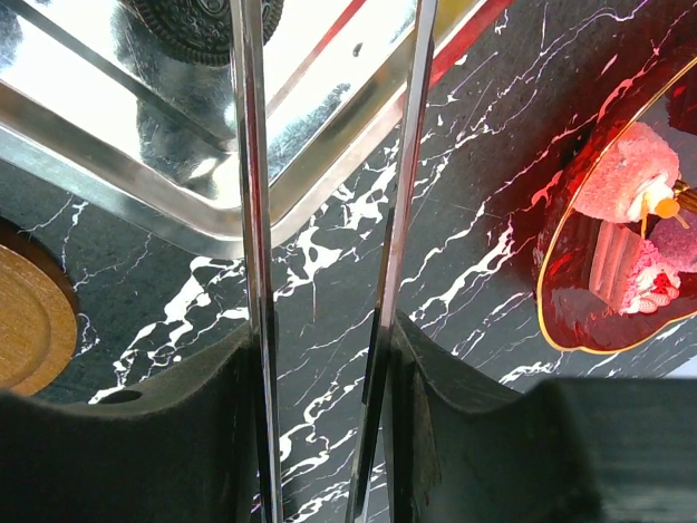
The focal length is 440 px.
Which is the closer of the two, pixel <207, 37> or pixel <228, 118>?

pixel <207, 37>

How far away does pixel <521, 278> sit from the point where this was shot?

11.7 inches

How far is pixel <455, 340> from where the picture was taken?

12.5 inches

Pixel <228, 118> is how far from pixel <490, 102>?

4.7 inches

